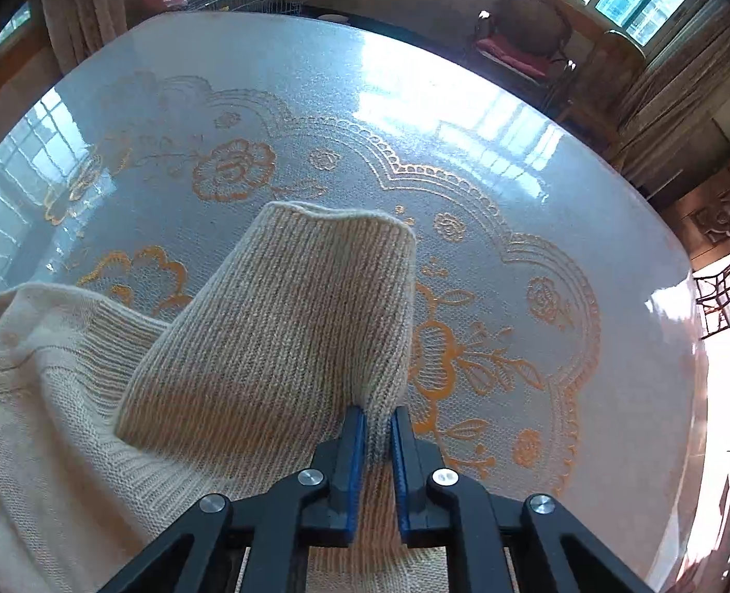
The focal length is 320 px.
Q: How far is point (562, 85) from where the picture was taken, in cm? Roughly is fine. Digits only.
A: 123
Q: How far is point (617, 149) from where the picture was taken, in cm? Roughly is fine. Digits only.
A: 132
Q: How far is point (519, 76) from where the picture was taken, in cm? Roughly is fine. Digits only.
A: 126
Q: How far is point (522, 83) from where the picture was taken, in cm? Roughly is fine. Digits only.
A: 126
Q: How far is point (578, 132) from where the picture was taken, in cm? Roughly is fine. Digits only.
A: 134
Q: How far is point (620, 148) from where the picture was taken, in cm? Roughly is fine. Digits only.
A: 133
